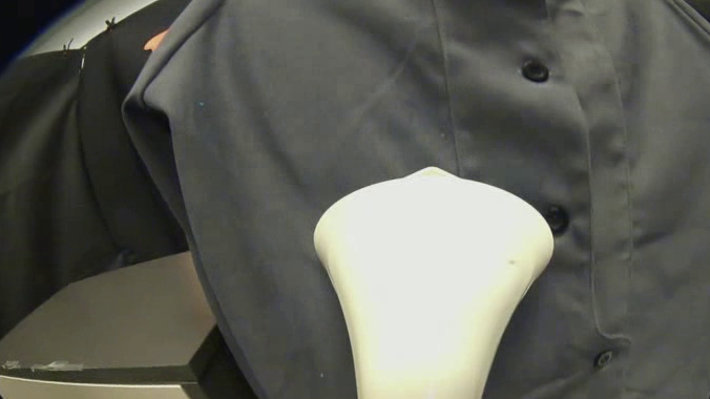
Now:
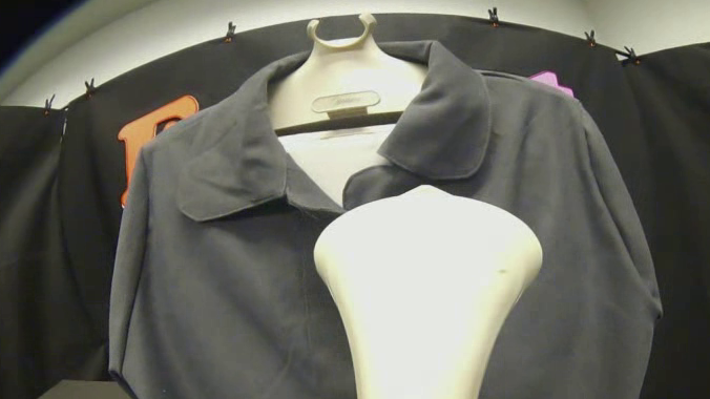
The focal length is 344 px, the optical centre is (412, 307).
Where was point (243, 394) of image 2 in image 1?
[330, 114]
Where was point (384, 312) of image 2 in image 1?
moved
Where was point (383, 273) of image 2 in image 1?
moved
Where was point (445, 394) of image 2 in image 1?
moved
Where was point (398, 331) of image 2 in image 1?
moved
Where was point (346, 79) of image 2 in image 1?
out of view
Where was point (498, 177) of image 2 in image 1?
out of view
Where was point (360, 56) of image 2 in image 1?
out of view
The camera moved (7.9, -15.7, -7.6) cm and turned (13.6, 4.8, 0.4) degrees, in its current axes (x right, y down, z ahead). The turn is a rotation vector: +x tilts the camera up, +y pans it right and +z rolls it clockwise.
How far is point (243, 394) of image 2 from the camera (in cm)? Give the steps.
Match in image 1: (330, 114)
Lens distortion: too large to triangulate
Depth ~ 24.5 cm
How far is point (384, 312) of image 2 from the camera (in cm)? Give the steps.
Match in image 1: it moved, so can't triangulate
Depth ~ 12.1 cm
